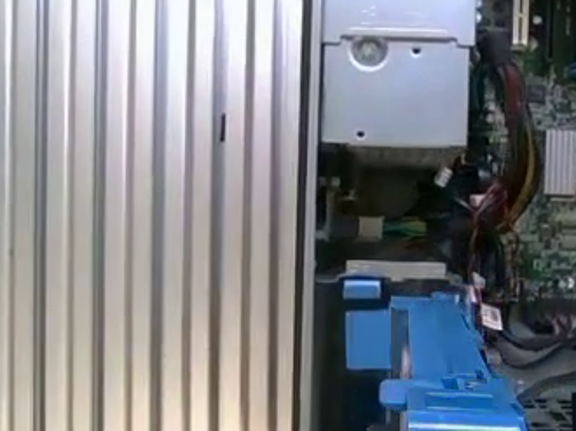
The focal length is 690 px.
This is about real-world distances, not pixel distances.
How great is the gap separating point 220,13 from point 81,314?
23.2 cm

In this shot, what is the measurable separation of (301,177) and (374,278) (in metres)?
0.056

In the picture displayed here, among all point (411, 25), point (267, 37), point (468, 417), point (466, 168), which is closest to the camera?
point (468, 417)

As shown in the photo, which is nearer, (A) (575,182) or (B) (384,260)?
(B) (384,260)

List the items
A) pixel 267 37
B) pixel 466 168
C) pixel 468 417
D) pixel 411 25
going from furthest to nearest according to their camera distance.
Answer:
pixel 267 37
pixel 466 168
pixel 411 25
pixel 468 417

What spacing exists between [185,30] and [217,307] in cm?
19.3

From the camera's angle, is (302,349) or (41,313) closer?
(302,349)

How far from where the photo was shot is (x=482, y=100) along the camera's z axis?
401 millimetres

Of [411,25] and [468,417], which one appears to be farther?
[411,25]

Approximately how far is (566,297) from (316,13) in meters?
0.254

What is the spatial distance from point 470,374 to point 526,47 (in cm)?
34.1

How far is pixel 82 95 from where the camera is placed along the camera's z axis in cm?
50.7

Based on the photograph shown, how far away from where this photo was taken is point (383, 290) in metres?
0.309

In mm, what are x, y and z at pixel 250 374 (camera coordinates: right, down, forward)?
(-25, 112, 490)

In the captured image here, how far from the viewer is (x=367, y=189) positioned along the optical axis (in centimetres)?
36.8

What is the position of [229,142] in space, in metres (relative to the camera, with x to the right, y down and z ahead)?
(-0.039, -0.050, 0.491)

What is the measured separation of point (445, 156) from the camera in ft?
1.036

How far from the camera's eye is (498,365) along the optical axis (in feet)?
1.438

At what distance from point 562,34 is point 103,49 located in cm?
31.2

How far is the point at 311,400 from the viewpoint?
300 millimetres

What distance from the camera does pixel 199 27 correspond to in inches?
19.41

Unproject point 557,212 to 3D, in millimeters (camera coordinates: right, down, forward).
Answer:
(175, -3, 431)

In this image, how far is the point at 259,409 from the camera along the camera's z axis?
489 mm
